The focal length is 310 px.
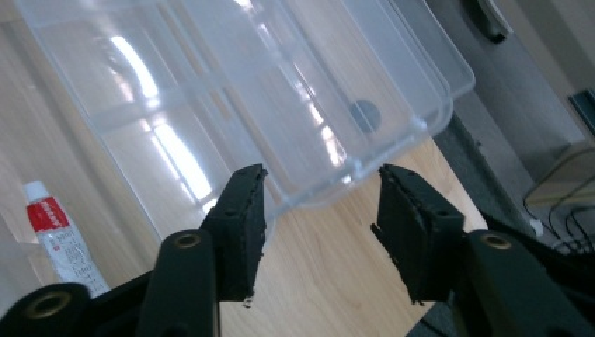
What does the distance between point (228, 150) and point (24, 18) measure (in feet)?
0.777

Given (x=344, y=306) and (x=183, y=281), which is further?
(x=344, y=306)

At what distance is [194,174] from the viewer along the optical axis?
1.056 ft

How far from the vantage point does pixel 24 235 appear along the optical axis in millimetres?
259

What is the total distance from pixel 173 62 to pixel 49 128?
0.137 m

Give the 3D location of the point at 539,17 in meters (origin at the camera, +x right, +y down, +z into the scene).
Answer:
(0.815, -0.506, 1.018)

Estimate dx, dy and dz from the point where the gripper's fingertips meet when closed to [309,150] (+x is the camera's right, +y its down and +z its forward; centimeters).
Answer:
(0.6, -2.7, 25.1)

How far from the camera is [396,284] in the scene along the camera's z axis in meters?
0.371

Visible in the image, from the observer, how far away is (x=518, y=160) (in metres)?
1.373

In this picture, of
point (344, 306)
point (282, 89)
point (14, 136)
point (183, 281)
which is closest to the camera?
point (183, 281)

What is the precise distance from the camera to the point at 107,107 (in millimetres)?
309

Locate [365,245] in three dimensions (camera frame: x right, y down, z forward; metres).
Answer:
(0.083, 0.093, 0.371)

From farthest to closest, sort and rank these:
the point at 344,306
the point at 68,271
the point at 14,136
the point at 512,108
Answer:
the point at 512,108 → the point at 344,306 → the point at 14,136 → the point at 68,271

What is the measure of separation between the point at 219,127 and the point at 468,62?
1462 millimetres

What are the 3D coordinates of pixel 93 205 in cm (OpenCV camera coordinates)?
(-19.0, 3.5, 28.3)

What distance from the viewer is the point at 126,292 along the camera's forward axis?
6.1 cm

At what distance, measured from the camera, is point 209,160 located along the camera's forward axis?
0.331 meters

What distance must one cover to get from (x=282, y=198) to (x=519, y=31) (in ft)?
3.975

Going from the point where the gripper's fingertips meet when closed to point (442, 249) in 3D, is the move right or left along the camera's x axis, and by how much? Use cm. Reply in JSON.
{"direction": "right", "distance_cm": 2.4}

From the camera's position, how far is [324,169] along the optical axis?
363mm

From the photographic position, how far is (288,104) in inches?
14.60

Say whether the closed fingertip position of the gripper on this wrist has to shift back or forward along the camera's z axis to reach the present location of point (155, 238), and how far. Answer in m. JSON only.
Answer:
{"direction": "forward", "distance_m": 0.182}

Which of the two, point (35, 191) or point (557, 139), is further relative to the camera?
point (557, 139)

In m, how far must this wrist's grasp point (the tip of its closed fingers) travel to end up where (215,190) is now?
0.234

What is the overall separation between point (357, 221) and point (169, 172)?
0.732 feet

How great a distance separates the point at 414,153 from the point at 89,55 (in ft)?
1.357
